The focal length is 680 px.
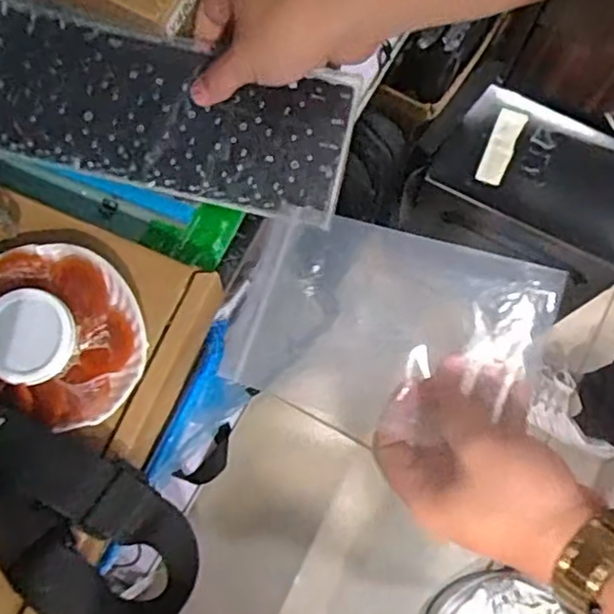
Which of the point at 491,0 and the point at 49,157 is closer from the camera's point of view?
the point at 491,0

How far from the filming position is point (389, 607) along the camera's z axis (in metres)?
1.035

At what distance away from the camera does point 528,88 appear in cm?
89.4

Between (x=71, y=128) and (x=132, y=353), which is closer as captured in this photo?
(x=132, y=353)

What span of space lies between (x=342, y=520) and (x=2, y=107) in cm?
79.6

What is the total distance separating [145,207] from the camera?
1.628 feet

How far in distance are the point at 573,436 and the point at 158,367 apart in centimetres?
75.5

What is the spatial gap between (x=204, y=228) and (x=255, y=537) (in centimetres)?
74.3

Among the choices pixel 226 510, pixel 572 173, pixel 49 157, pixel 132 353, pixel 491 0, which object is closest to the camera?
pixel 491 0

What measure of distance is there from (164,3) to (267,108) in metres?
0.099

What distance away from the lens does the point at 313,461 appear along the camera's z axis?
1.093 m

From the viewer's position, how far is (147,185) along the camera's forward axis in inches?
19.11

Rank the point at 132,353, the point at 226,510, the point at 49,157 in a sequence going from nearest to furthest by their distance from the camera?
the point at 132,353 → the point at 49,157 → the point at 226,510

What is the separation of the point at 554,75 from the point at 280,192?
1.765 feet

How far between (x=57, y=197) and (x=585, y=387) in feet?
2.371

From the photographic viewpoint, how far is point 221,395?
1.783 ft

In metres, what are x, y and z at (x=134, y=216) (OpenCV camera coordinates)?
(-0.126, -0.066, 0.497)

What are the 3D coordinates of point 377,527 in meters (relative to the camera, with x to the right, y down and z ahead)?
(0.106, 0.333, 1.028)

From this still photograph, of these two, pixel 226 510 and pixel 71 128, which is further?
pixel 226 510

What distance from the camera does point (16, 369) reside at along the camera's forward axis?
0.408m

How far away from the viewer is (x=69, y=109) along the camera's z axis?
0.487 m

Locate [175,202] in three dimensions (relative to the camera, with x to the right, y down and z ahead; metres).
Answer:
(-0.096, -0.076, 0.494)

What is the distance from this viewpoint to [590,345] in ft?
3.691
